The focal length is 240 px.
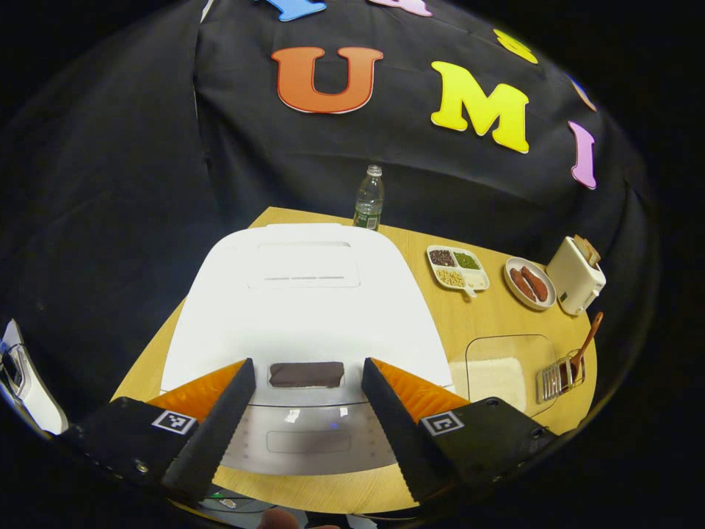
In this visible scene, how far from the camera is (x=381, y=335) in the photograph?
0.185 metres

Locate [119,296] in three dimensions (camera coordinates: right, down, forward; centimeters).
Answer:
(-64.5, 10.2, 40.7)

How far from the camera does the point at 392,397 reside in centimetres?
10.3

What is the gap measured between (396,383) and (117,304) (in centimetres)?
74.0

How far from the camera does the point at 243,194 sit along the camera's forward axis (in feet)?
2.176

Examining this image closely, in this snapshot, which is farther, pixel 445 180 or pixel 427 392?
pixel 445 180

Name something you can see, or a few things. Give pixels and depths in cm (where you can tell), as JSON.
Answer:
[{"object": "white rice cooker", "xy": [304, 308], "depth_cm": 19.9}, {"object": "wooden spoon", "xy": [585, 343]}, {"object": "wire chopstick holder", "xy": [559, 378]}]

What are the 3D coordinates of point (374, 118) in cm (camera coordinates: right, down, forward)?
(7.4, -43.4, 50.8)

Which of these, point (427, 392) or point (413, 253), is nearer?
point (427, 392)

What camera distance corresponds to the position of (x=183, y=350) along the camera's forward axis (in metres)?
0.140

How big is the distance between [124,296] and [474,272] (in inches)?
36.47

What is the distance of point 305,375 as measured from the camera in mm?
148

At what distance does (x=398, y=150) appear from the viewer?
0.557 meters

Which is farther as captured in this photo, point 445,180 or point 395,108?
point 445,180

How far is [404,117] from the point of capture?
49.8cm

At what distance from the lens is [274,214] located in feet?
1.963

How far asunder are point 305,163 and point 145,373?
0.665 meters
